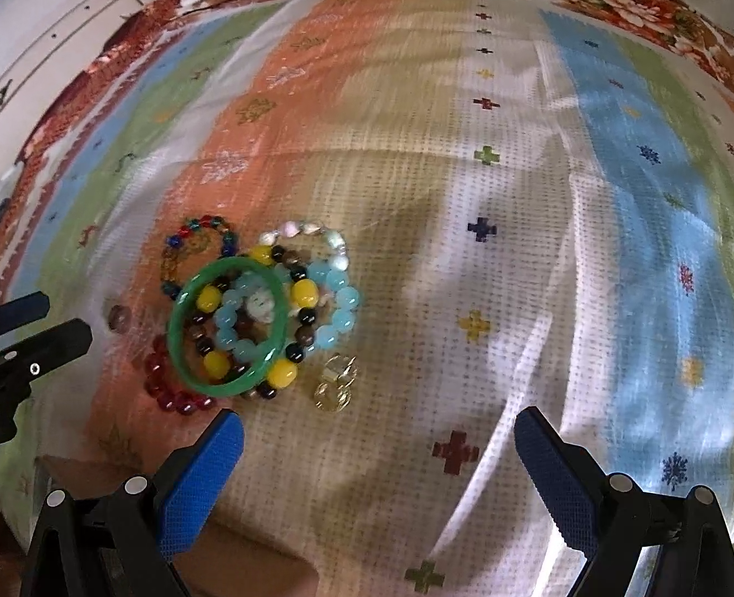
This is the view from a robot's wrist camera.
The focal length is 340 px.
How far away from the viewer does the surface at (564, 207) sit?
About 169 mm
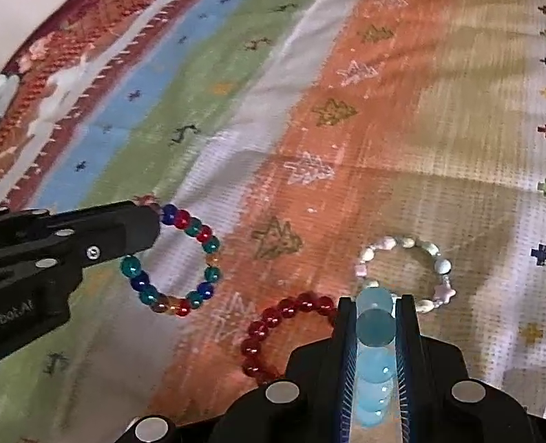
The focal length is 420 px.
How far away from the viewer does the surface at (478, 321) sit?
About 231 mm
